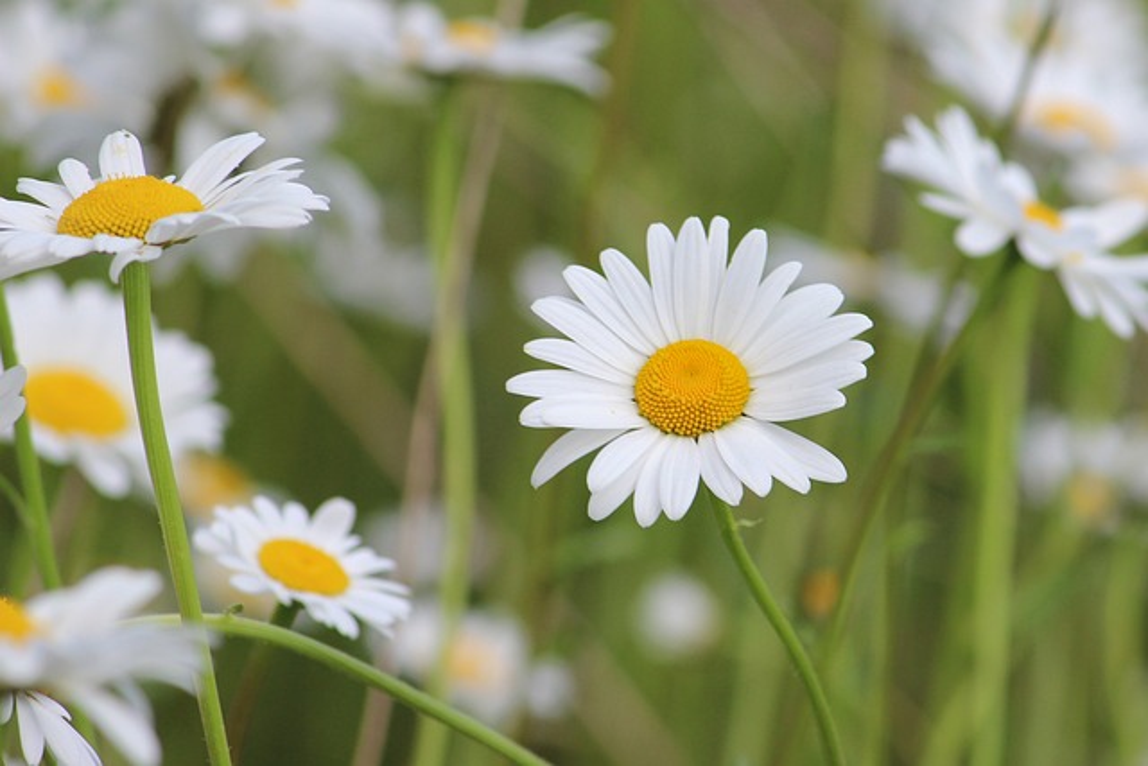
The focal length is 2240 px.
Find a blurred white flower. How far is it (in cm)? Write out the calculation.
Location: (307, 562)
Endpoints: (214, 521), (409, 609)
Apparent size = sqrt((409 - 214)^2 + (609 - 521)^2) = 214 px
Real size: about 3.0 cm
Depth = focal length * real size / apparent size = 2240 * 3.0 / 214 = 31.4 cm
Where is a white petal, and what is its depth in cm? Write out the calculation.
Location: (739, 284)
Endpoints: (720, 341), (759, 230)
Apparent size = sqrt((759 - 720)^2 + (341 - 230)^2) = 118 px
Real size: about 1.6 cm
Depth = focal length * real size / apparent size = 2240 * 1.6 / 118 = 30.4 cm
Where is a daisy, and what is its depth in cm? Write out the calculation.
Location: (689, 372)
Endpoints: (524, 411), (865, 343)
Apparent size = sqrt((865 - 524)^2 + (411 - 343)^2) = 348 px
Real size: about 4.6 cm
Depth = focal length * real size / apparent size = 2240 * 4.6 / 348 = 29.6 cm
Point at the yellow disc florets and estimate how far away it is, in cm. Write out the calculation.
Location: (126, 207)
Endpoints: (56, 225), (198, 198)
Apparent size = sqrt((198 - 56)^2 + (225 - 198)^2) = 145 px
Real size: about 1.8 cm
Depth = focal length * real size / apparent size = 2240 * 1.8 / 145 = 27.8 cm
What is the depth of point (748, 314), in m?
0.301
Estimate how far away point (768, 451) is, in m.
0.286
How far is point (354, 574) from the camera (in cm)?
31.9
